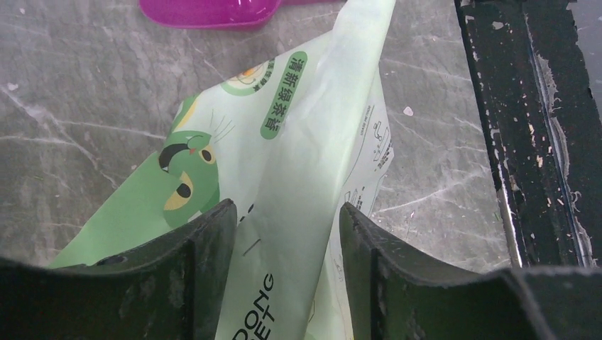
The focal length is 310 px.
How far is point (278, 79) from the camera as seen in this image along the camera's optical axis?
0.577 feet

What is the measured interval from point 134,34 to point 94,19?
0.042m

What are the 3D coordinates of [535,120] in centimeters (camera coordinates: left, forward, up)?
(-24.2, 31.2, 5.3)

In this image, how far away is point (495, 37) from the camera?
1.039 feet

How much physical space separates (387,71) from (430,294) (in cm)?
29.7

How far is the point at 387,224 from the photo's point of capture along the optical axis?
0.980ft

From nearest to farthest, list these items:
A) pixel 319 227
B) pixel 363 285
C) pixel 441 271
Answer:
1. pixel 441 271
2. pixel 363 285
3. pixel 319 227

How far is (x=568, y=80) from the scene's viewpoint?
0.313 m

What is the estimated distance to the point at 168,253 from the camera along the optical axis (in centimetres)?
8.3

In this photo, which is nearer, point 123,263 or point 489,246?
point 123,263

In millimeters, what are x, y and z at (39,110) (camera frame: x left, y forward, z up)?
(252, 292, 59)

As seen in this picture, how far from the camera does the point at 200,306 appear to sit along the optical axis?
0.319 feet

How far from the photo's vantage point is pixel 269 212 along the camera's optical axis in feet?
0.441

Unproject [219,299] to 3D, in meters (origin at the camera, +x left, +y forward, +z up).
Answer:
(0.032, 0.119, -0.050)

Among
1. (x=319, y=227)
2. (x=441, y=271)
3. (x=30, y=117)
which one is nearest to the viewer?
(x=441, y=271)

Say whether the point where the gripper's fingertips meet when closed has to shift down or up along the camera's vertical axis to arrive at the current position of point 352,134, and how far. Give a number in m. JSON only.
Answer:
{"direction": "up", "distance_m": 0.033}

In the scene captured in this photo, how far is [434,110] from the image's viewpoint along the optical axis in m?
0.309

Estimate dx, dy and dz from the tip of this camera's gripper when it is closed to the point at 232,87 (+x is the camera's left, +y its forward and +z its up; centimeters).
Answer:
(3.5, 3.6, 6.9)

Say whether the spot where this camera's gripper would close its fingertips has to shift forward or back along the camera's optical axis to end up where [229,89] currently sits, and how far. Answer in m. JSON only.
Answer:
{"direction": "forward", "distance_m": 0.036}

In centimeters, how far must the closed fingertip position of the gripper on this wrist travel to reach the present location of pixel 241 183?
3.7

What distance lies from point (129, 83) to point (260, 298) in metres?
0.265

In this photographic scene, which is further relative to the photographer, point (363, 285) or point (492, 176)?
point (492, 176)

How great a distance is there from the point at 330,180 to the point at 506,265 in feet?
0.898

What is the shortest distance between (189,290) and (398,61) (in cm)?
29.9

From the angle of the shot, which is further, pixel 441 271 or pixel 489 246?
pixel 489 246

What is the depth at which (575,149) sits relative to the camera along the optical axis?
1.005 ft

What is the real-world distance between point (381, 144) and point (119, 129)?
0.810ft
